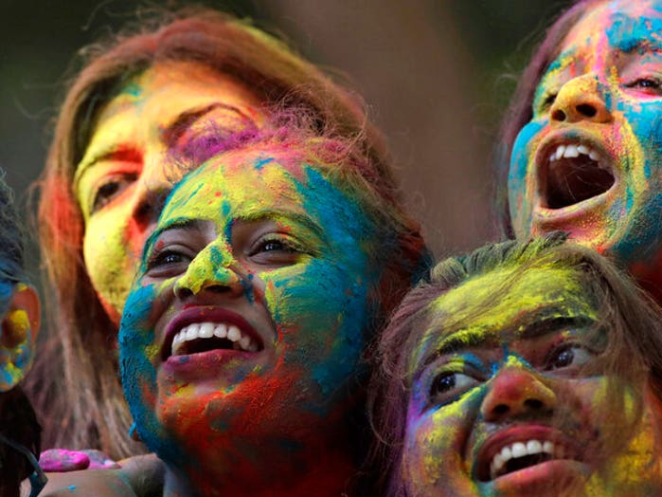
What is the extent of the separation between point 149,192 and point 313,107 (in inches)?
19.5

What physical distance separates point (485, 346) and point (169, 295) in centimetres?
96

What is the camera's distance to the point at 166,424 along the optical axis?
7876mm

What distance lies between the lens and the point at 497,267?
770 centimetres

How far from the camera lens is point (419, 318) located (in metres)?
7.71

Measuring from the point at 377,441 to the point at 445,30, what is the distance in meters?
7.10

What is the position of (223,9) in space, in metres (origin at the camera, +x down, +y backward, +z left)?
(-0.86, -14.21, 0.39)

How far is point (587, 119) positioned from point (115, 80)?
2.31m

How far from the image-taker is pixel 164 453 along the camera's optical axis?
8024 millimetres

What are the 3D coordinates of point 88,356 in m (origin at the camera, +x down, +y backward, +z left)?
(0.29, -10.46, 0.64)

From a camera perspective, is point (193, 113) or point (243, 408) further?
point (193, 113)

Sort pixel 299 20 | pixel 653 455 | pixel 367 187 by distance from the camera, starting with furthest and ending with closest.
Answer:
pixel 299 20 → pixel 367 187 → pixel 653 455

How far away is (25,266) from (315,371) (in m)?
0.69

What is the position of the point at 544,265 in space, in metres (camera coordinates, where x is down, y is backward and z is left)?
(0.03, -7.59, -0.41)

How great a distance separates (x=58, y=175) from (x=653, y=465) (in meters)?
3.98

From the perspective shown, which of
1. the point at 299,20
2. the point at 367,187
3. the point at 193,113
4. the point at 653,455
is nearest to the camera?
the point at 653,455

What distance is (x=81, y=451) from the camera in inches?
355

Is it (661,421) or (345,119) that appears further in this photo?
(345,119)

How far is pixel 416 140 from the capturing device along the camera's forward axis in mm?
14471

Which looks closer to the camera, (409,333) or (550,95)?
(409,333)

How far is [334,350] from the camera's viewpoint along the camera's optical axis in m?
8.01

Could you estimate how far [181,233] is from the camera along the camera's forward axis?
8223 millimetres

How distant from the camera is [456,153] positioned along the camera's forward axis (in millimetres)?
14387
